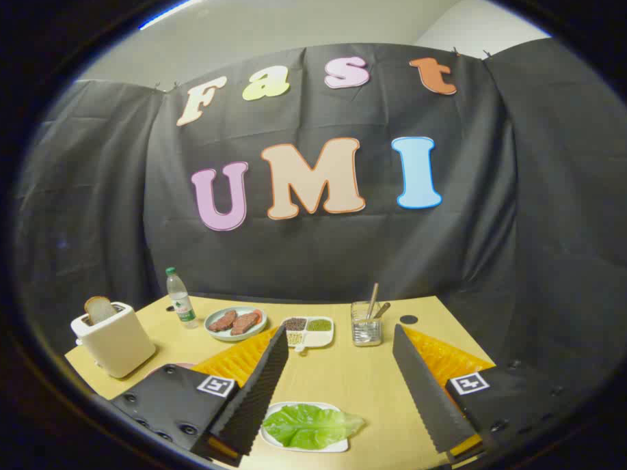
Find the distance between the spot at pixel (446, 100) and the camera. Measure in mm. 612 mm
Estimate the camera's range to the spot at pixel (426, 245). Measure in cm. 72.3 cm
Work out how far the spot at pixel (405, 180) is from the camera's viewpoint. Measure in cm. 70.7 cm
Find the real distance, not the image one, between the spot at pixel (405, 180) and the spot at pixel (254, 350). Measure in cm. 75.2 cm
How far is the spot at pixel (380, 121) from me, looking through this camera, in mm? 681 mm
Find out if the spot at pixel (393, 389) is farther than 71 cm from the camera No
